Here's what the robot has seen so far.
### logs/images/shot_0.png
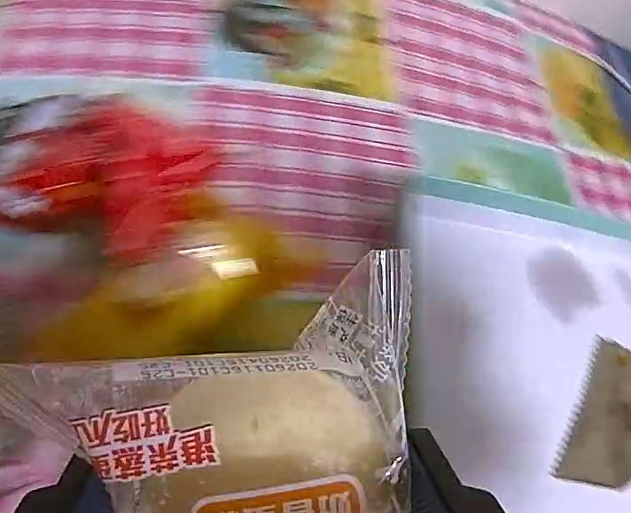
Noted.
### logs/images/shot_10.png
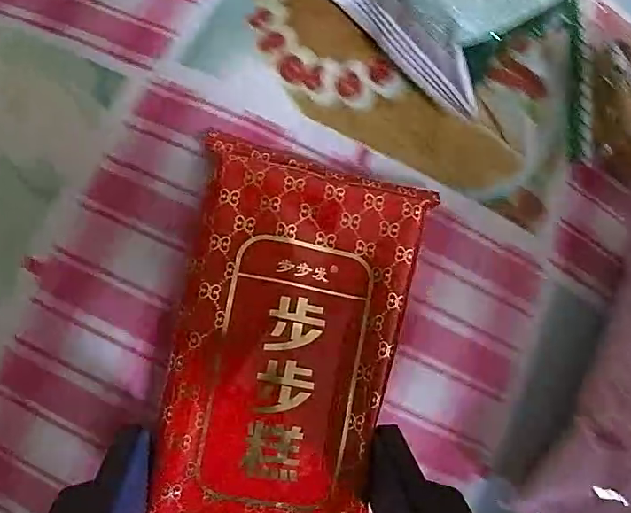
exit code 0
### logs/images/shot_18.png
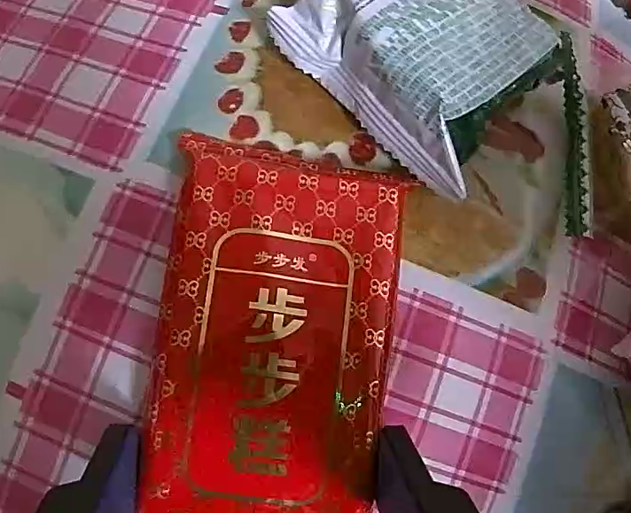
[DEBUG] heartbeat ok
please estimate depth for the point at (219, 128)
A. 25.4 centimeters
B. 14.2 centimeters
B. 14.2 centimeters

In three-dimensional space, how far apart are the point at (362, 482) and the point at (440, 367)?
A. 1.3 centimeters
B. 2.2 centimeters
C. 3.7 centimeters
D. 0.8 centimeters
C. 3.7 centimeters

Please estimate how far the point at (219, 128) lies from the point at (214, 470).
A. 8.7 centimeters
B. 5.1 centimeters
A. 8.7 centimeters

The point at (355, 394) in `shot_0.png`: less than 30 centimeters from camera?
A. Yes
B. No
A. Yes

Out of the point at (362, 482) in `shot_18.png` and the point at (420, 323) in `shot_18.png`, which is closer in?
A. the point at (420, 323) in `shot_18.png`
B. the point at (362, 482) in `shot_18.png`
B. the point at (362, 482) in `shot_18.png`

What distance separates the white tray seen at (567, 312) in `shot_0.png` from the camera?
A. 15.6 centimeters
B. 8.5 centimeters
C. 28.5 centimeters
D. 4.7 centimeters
C. 28.5 centimeters

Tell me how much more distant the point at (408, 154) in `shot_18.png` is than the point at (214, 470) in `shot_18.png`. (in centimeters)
2.7 centimeters

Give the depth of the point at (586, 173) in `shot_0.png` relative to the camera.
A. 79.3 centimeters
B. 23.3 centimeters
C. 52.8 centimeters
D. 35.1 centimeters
D. 35.1 centimeters

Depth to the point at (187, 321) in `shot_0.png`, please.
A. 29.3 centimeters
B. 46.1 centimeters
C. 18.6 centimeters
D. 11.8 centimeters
C. 18.6 centimeters

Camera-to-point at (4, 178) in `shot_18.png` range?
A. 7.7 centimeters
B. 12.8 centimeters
B. 12.8 centimeters

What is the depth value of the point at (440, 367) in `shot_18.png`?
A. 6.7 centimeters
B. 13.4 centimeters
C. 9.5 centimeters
B. 13.4 centimeters

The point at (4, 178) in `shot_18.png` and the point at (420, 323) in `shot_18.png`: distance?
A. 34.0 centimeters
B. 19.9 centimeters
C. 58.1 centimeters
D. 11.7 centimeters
D. 11.7 centimeters

